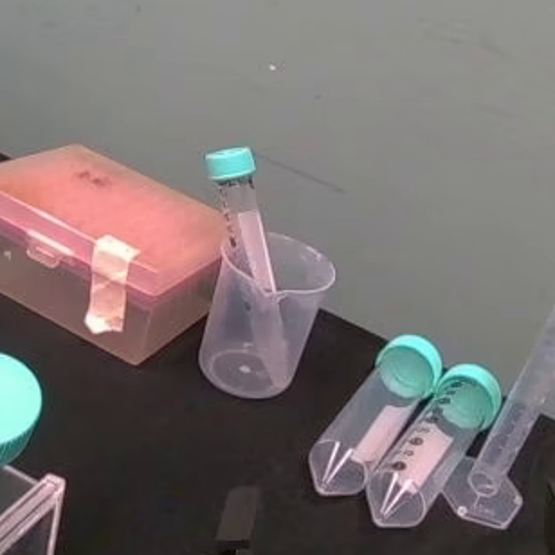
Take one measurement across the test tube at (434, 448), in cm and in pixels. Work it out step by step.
Real span ≈ 2.8 cm
Edge pixels: (408, 430), (456, 464)
Span in pixels = √((456 - 408)² + (464 - 430)²) = 59 px
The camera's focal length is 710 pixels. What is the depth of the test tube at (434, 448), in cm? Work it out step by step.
Distance = focal length · real span / span in pixels = 710 · 2.8 / 59 = 33.7 cm
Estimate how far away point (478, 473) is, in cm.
33.3
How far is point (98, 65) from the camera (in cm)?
75.8
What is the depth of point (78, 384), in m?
0.32
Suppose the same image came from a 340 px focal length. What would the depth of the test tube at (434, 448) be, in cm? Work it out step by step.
Distance = focal length · real span / span in pixels = 340 · 2.8 / 59 = 16.1 cm
